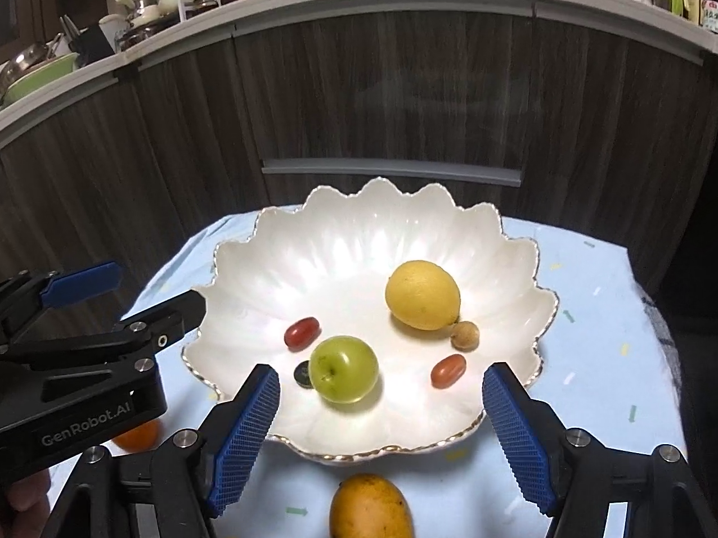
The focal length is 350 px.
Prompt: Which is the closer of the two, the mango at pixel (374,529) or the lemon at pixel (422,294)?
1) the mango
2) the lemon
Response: 1

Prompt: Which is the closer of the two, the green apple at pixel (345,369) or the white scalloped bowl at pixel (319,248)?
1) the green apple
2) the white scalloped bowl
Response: 1

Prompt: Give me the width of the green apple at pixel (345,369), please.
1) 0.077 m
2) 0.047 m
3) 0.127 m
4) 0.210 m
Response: 2

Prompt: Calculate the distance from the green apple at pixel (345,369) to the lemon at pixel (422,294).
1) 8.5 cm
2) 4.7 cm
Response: 1

